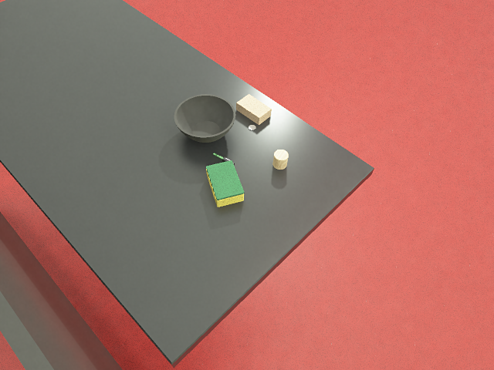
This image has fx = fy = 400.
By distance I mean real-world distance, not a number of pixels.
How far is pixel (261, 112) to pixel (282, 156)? approximately 163 mm
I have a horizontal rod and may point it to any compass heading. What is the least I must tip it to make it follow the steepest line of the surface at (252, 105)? approximately 0°
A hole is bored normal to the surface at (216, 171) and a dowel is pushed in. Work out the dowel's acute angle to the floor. approximately 90°
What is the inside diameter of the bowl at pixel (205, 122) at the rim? approximately 138 mm
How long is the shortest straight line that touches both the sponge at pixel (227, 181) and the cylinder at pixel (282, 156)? approximately 96 mm
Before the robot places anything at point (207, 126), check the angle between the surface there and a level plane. approximately 0°
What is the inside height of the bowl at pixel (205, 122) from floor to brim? approximately 55 mm
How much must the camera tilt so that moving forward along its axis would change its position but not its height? approximately 54°
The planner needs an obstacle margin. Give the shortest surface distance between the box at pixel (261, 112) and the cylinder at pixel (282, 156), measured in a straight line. approximately 120 mm
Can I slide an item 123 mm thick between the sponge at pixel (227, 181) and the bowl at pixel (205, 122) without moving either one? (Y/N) N
